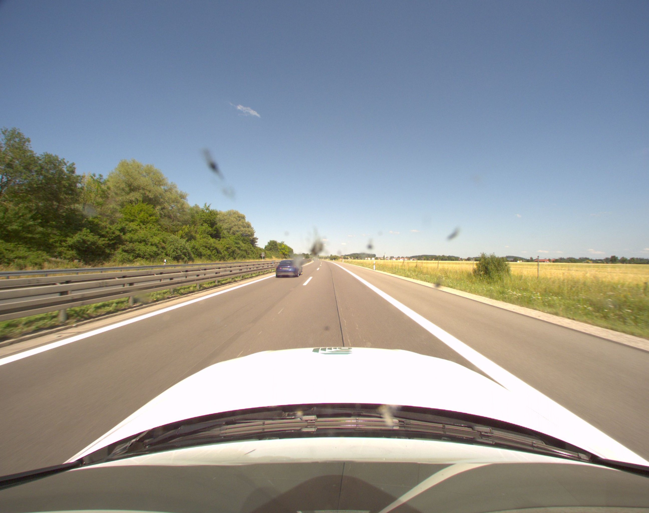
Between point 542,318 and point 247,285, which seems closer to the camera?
point 542,318

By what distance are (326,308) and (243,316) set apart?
2345 millimetres

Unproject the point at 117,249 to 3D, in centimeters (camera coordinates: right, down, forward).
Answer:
(-2543, -71, 2916)

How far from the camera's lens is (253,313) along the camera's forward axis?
22.1 feet

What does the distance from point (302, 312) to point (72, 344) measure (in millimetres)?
4671

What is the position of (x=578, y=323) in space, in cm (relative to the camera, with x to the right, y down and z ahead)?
(567, 153, 551)

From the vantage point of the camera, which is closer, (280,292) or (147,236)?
(280,292)

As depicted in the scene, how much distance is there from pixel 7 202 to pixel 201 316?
97.0ft

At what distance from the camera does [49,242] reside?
2248 centimetres

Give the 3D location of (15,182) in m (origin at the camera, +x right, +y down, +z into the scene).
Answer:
(-25.67, -5.85, 19.90)

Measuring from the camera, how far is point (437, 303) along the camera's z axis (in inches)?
307

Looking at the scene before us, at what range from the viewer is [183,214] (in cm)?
4613

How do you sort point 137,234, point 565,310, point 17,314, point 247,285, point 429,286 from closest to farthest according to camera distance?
point 17,314
point 565,310
point 429,286
point 247,285
point 137,234

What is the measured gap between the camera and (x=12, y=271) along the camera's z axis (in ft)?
35.4

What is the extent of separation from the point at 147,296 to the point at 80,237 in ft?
77.3

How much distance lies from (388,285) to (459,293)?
143 inches

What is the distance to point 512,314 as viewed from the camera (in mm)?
6228

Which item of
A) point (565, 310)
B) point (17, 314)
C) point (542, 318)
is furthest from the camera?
point (565, 310)

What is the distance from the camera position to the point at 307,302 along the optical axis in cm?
832

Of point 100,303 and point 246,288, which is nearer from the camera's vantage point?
point 100,303

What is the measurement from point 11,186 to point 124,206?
2356 centimetres

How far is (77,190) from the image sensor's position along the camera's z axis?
2382 cm

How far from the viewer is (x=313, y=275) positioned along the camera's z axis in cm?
2127
